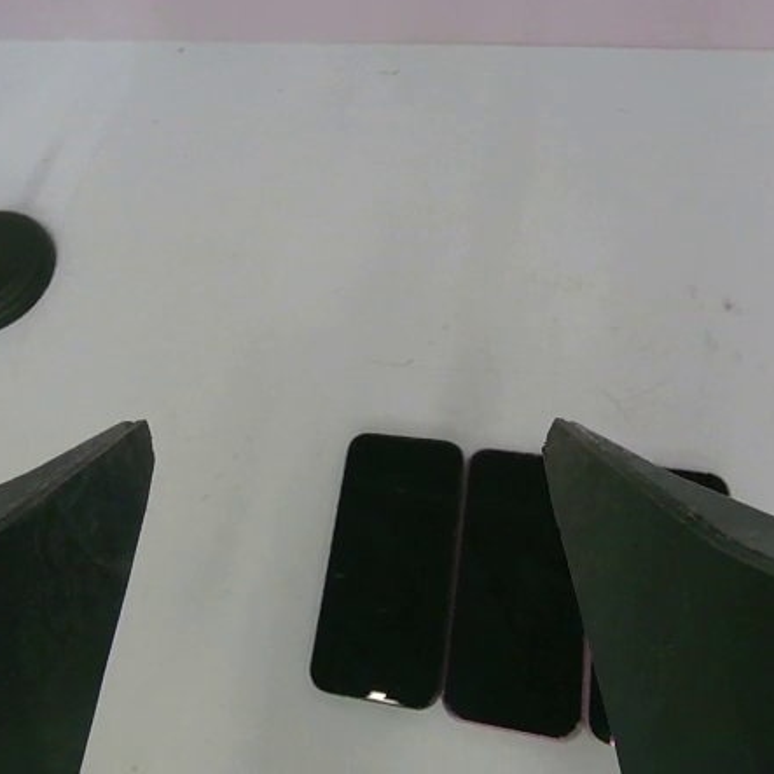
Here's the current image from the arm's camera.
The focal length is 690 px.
What's the distance to the black phone at (388, 580) from the camera position?
approx. 15.0 in

Set the gripper width for the black phone at (388, 580): how wide is it?
approx. 2.8 in

Give me a length estimate for the black phone at (388, 580).
approx. 5.7 in

